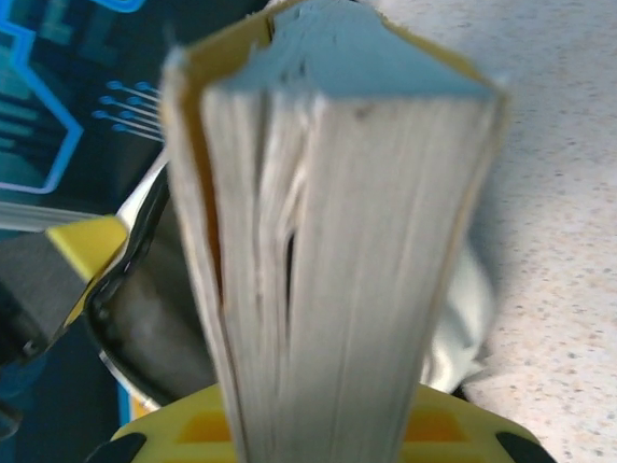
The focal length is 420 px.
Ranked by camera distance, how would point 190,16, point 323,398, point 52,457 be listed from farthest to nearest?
point 52,457
point 190,16
point 323,398

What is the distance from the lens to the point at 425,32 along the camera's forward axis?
1.271ft

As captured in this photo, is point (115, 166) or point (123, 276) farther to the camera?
point (115, 166)

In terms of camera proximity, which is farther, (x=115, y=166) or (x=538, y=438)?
(x=115, y=166)

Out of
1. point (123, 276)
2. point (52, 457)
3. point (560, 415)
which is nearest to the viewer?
point (123, 276)

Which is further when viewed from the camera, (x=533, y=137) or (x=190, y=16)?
(x=190, y=16)

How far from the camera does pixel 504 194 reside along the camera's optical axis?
1.039 ft

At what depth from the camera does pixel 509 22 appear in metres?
0.328

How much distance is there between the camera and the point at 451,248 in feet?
0.158

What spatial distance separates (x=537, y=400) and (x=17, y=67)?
0.762m

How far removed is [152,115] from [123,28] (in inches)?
6.99

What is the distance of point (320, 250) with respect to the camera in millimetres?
47

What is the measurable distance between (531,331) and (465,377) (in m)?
0.063

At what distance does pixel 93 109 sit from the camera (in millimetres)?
718

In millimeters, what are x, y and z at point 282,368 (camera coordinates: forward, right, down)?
(51, -3, 17)

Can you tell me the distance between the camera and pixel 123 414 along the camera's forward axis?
2.759 ft

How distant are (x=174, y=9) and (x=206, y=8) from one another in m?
0.044

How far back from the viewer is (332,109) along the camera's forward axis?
0.043 m

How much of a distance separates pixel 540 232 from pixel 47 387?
878 millimetres

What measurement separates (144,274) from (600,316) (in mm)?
276

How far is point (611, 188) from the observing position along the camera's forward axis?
0.872ft

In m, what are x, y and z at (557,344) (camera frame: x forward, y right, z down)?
(0.278, 0.167, 0.075)

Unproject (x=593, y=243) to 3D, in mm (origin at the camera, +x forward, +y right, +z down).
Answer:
(269, 185, 8)
